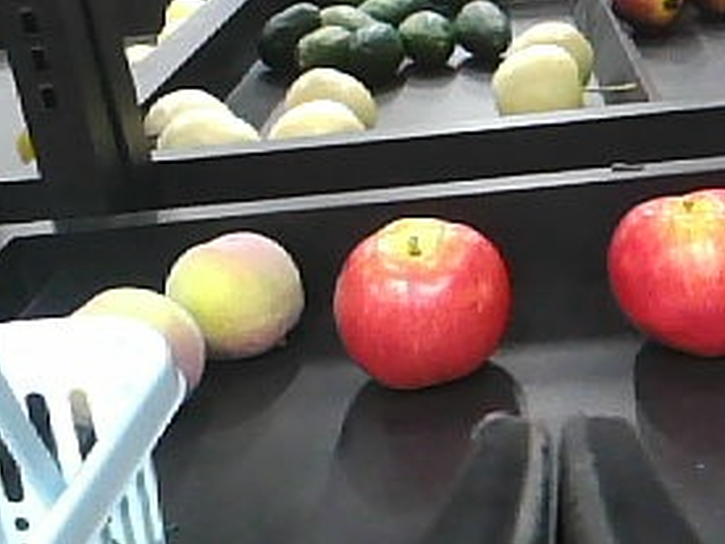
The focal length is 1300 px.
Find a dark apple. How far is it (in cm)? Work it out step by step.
Pixel: (426, 282)
Edges: (334, 303), (510, 303)
Size in the image = 510 - 334 = 176 px
True size ≈ 9.6 cm
Distance from the camera = focal length · true size / size in the image = 1300 · 9.6 / 176 = 70.9 cm
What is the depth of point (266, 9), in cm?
148.6
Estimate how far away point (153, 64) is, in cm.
120.4
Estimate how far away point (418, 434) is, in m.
0.678
